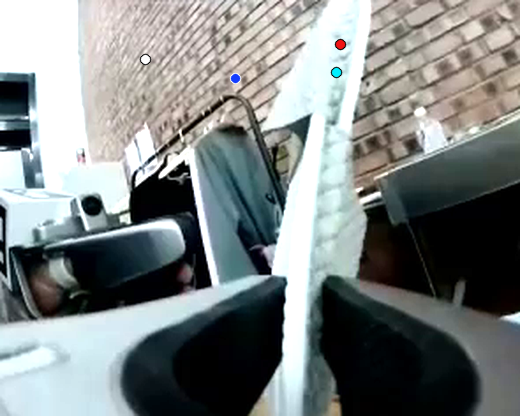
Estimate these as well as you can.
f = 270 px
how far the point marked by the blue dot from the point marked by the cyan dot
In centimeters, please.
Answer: 116.1
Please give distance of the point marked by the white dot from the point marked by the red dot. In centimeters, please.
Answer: 199.0
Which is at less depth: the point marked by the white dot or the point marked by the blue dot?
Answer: point marked by the blue dot
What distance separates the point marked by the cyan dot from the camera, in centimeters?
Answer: 11.2
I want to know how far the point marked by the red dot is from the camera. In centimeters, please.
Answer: 11.5
